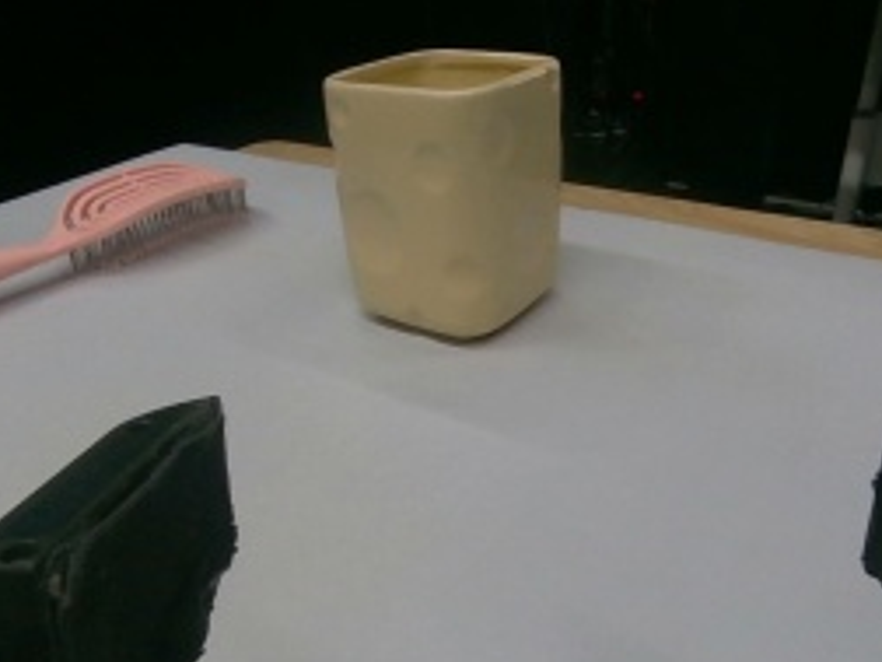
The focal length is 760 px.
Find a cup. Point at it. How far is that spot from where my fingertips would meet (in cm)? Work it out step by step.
Where the fingertips would meet: at (530, 456), depth ≈ 11.2 cm
Cup: at (449, 190), depth ≈ 30.2 cm
Forward = object depth - fingertip depth = 30.2 - 11.2 = 19.0 cm
Right of the fingertips ≈ -1.7 cm
Down from the fingertips ≈ -9.1 cm
Distance = sqrt(forward^2 + right^2 + down^2) = sqrt(19.0^2 + (-1.7)^2 + (-9.1)^2) = 21.1 cm
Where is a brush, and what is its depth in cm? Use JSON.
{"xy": [29, 253], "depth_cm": 41.3}
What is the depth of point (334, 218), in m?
0.490
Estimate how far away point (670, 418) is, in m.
0.292
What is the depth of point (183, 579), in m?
0.082
